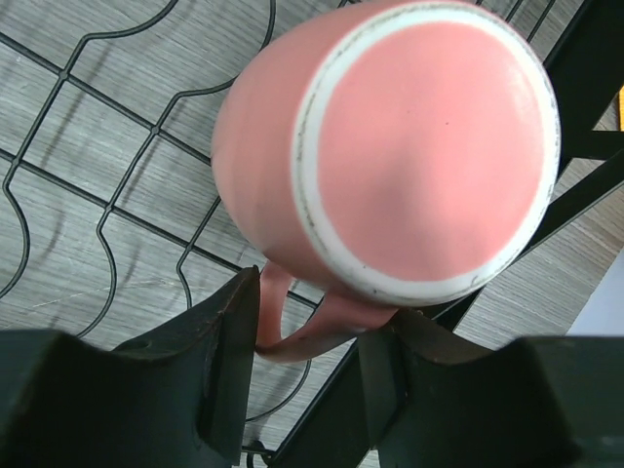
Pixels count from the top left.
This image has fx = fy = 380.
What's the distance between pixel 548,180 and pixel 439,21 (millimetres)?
40 millimetres
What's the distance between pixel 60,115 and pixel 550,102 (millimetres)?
176 millimetres
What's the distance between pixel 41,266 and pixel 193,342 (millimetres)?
140 millimetres
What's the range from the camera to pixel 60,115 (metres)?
0.159 metres
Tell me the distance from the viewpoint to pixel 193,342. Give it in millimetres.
77 millimetres
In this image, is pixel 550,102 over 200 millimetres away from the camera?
nope
